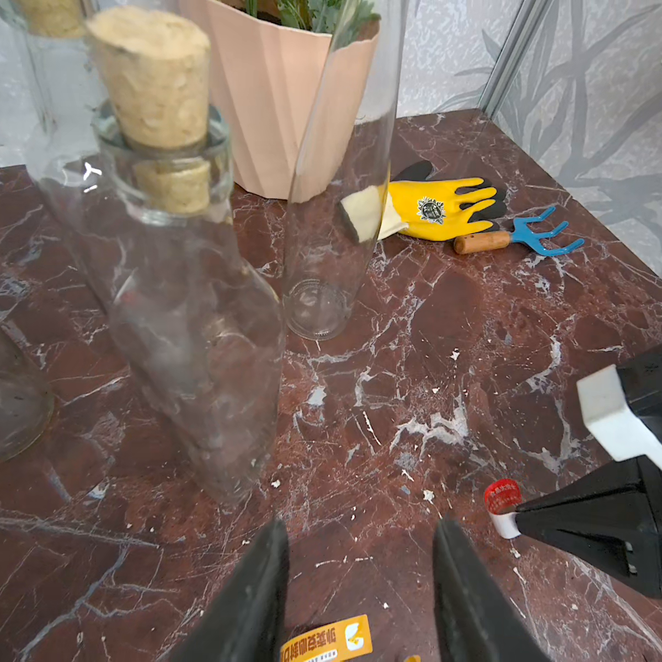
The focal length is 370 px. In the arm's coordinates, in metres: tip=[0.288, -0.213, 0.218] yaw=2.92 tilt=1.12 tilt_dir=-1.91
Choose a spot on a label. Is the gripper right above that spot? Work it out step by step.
Label: pixel (341, 640)
Where the gripper would land: (290, 591)
Gap right in the picture ≈ 0.037 m
Gap up in the picture ≈ -0.025 m
Picture right, in the arm's axes = (cos(yaw), sin(yaw)) = (cos(2.92), sin(2.92)) = (-0.976, 0.220)
Picture up, in the arm's axes = (-sin(yaw), cos(yaw)) = (-0.220, -0.976)
Move = gap right * picture right + gap up * picture up = 0.037 * (-0.976, 0.220) + (-0.025) * (-0.220, -0.976) = (-0.031, 0.033) m
Goal = tip + move = (0.288, -0.213) + (-0.031, 0.033) = (0.257, -0.180) m
Distance to move = sqrt((-0.031)^2 + 0.033^2) = 0.045 m
Lined up (within 0.02 m)? 0.045 >= 0.02, so no
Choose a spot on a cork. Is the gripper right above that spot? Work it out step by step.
Cork: pixel (58, 21)
Where the gripper would land: (290, 591)
Gap right in the picture ≈ -0.111 m
Gap up in the picture ≈ 0.133 m
Picture right, in the arm's axes = (cos(yaw), sin(yaw)) = (cos(2.92), sin(2.92)) = (-0.976, 0.220)
Picture up, in the arm's axes = (-sin(yaw), cos(yaw)) = (-0.220, -0.976)
Move = gap right * picture right + gap up * picture up = -0.111 * (-0.976, 0.220) + 0.133 * (-0.220, -0.976) = (0.079, -0.154) m
Goal = tip + move = (0.288, -0.213) + (0.079, -0.154) = (0.367, -0.367) m
Distance to move = sqrt(0.079^2 + (-0.154)^2) = 0.173 m
Lined up (within 0.02 m)? 0.173 >= 0.02, so no
